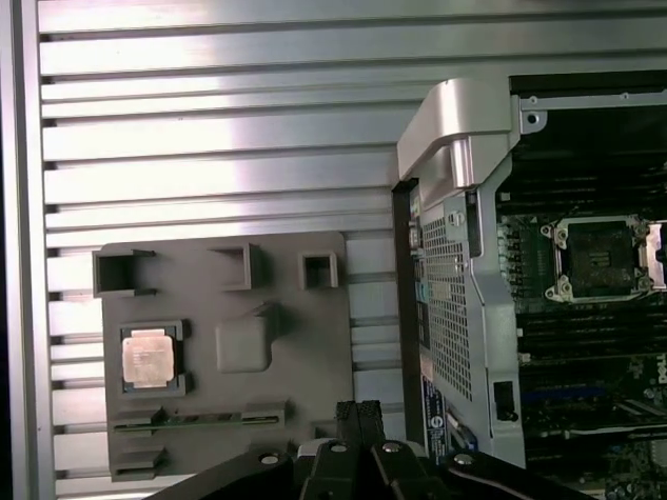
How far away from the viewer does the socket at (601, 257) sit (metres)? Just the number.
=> 0.366
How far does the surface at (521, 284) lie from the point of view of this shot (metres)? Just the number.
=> 0.364
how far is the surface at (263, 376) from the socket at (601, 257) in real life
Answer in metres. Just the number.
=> 0.316
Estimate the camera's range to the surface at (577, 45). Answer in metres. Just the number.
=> 0.394
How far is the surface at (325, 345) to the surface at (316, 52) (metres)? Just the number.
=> 0.270
